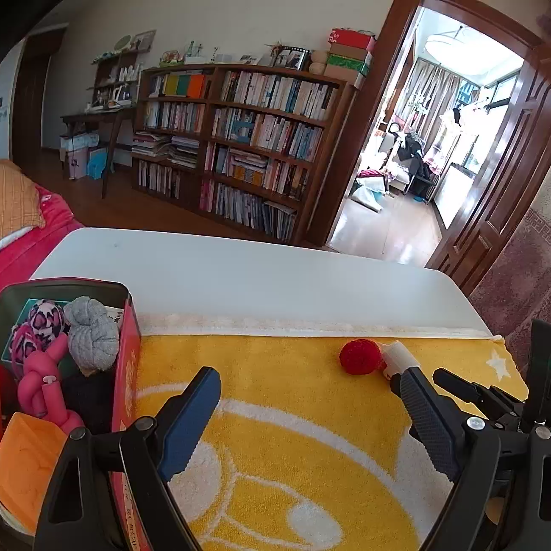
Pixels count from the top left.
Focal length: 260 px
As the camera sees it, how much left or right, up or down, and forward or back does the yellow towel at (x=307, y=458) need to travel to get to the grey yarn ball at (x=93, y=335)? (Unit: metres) left: 0.140, up: 0.107, back: 0.061
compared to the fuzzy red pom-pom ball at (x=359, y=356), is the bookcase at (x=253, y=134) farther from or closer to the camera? farther
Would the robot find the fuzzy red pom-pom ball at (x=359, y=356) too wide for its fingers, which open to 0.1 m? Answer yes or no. no
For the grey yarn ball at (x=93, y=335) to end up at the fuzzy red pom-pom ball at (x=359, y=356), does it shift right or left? right
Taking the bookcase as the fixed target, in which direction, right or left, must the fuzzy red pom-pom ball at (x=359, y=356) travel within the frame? left
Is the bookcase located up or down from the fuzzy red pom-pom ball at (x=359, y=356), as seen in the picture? up
